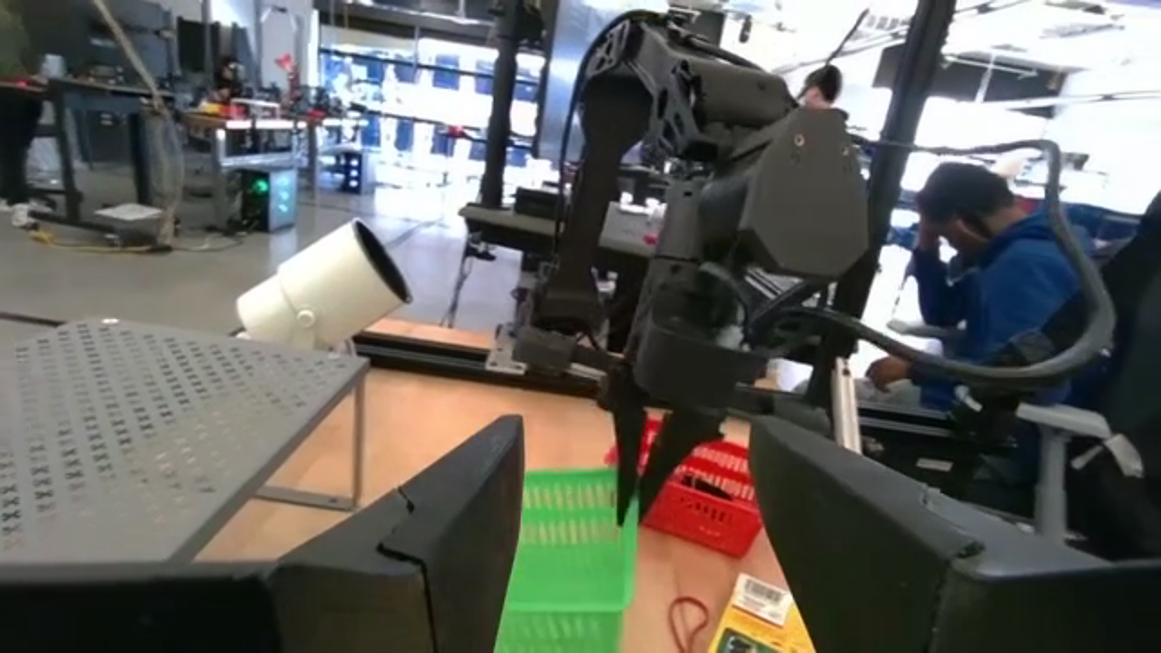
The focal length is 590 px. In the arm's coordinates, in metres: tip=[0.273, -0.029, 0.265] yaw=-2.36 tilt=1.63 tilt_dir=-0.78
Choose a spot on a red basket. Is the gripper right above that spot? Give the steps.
Red basket: pixel (695, 516)
Going straight down, the gripper lands: below the image
Error right in the image ≈ 0.119 m
Error up in the image ≈ 0.338 m
Image right, in the arm's axes = (cos(yaw), sin(yaw)) = (cos(-2.36), sin(-2.36)) = (-0.710, -0.704)
Image up, in the arm's axes = (-sin(yaw), cos(yaw)) = (0.704, -0.710)
Move = error right * image right + error up * image up = 0.119 * (-0.710, -0.704) + 0.338 * (0.704, -0.710) = (0.153, -0.324) m
Goal = tip + move = (0.273, -0.029) + (0.153, -0.324) = (0.426, -0.353) m
Distance to move = sqrt(0.153^2 + (-0.324)^2) = 0.358 m
Lined up (within 0.02 m)? 0.358 >= 0.02, so no
